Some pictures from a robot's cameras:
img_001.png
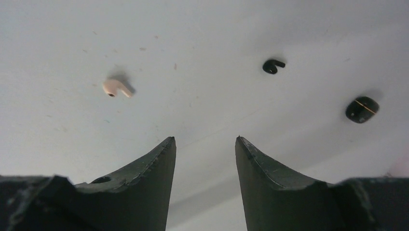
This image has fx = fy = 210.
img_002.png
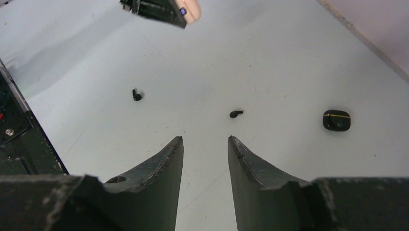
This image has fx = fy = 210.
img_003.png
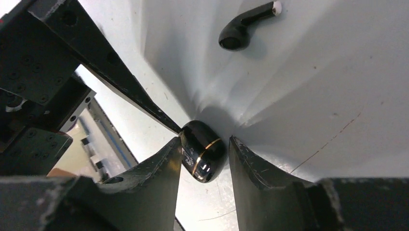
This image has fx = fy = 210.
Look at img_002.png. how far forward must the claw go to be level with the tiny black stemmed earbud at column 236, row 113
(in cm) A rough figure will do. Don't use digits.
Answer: twenty centimetres
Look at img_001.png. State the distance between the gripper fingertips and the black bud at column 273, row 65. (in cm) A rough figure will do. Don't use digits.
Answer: fourteen centimetres
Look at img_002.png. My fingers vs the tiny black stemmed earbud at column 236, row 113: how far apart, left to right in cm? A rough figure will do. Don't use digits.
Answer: right six centimetres
